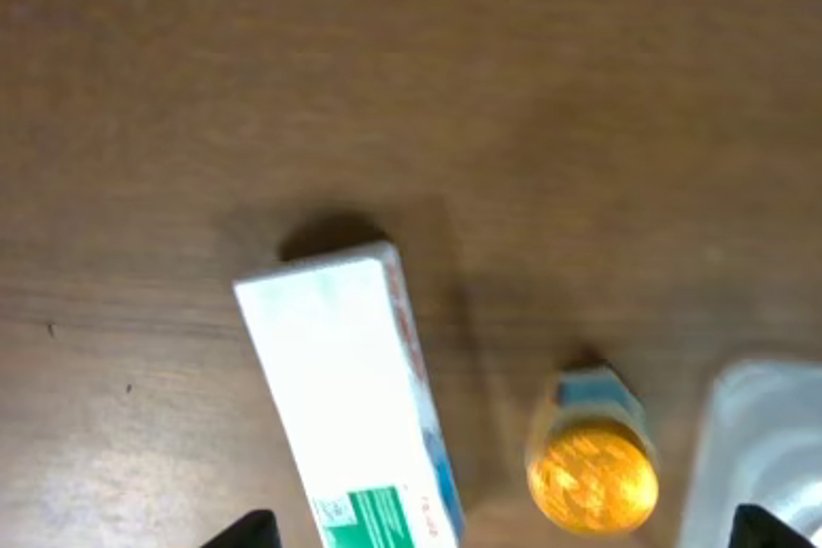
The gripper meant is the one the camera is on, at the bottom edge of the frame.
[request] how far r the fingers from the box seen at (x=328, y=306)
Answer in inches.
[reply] Roughly 6.2 in
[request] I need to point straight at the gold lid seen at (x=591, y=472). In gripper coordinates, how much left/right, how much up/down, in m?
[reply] Right by 0.027 m, then down by 0.074 m
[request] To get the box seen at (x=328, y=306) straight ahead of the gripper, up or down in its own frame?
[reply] Down
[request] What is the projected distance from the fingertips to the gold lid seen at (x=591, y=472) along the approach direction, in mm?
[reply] Roughly 103 mm
